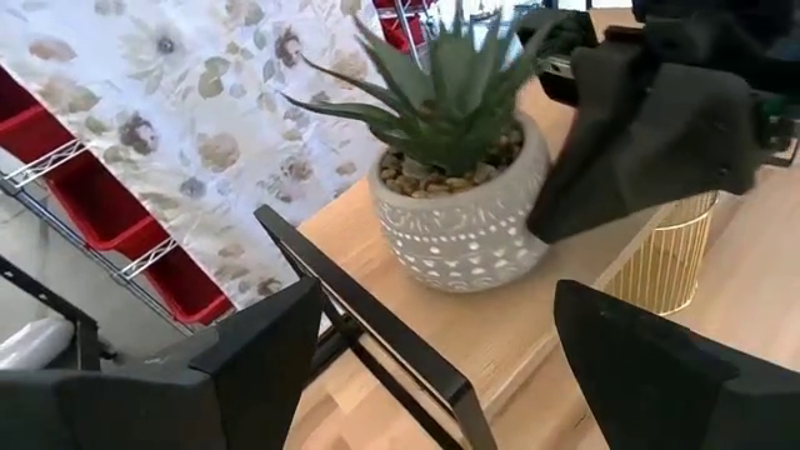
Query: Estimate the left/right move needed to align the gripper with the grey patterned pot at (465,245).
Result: 0.7in right
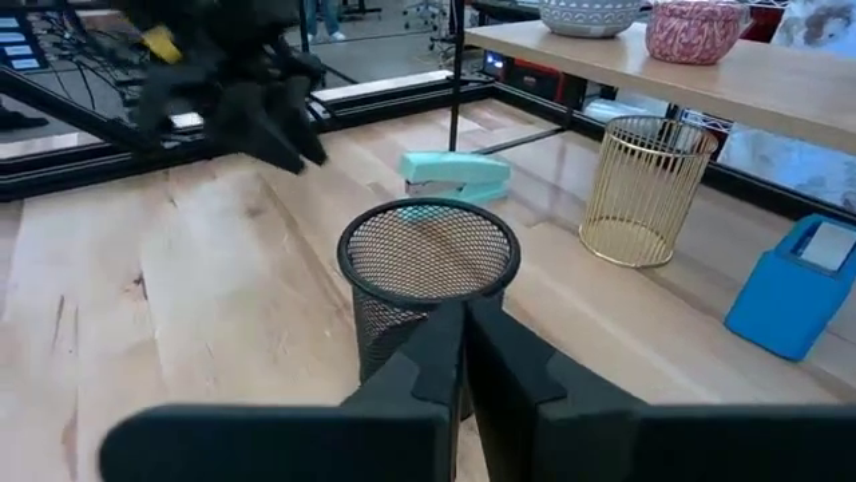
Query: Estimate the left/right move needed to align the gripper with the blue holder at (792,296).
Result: 8.5in right
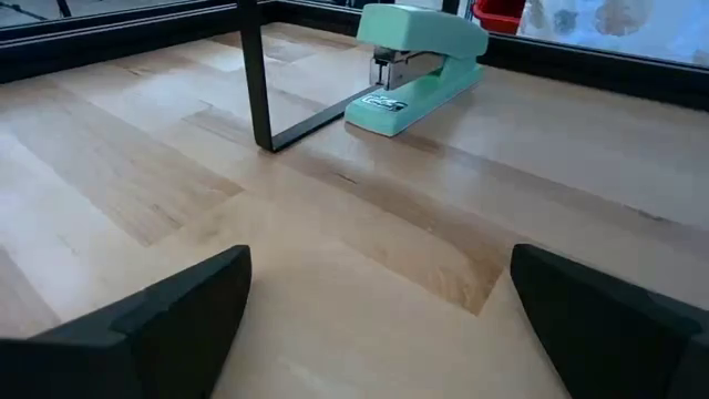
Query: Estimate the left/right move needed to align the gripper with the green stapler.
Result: 1.2in right
